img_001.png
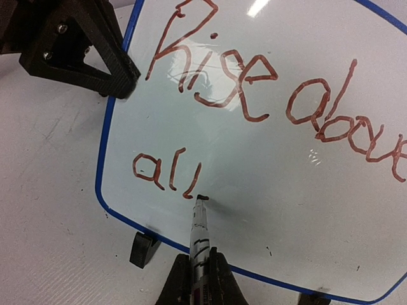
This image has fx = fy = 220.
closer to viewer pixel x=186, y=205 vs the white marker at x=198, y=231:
white marker at x=198, y=231
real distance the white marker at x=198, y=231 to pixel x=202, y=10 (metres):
0.125
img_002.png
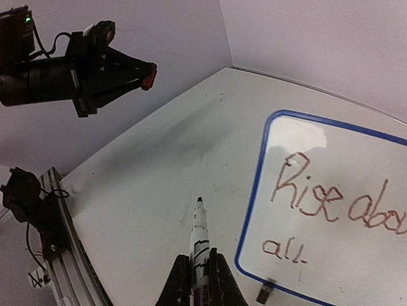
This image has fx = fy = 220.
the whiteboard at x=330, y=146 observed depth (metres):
0.183
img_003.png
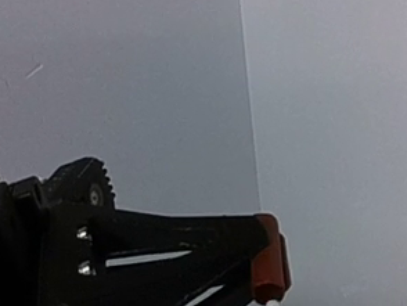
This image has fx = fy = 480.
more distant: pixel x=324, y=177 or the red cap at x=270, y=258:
pixel x=324, y=177
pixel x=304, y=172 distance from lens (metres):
0.758
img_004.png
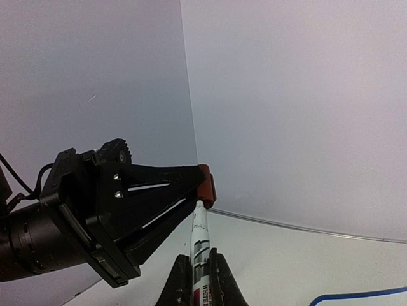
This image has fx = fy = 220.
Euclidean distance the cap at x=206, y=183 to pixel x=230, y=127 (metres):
0.575
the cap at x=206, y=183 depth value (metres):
0.163
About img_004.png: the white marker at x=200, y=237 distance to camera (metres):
0.105
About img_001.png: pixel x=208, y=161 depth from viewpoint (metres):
0.134
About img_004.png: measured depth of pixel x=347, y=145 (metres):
0.506
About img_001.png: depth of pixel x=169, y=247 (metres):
0.182
